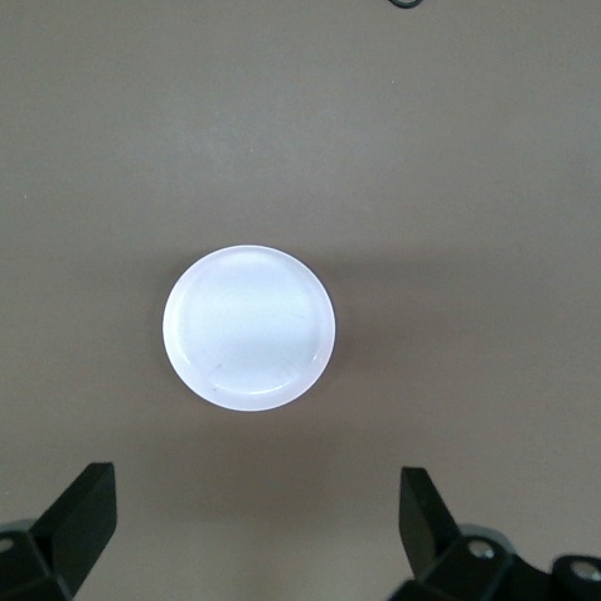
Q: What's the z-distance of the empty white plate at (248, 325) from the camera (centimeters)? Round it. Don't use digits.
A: fifty-four centimetres
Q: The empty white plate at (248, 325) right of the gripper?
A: no
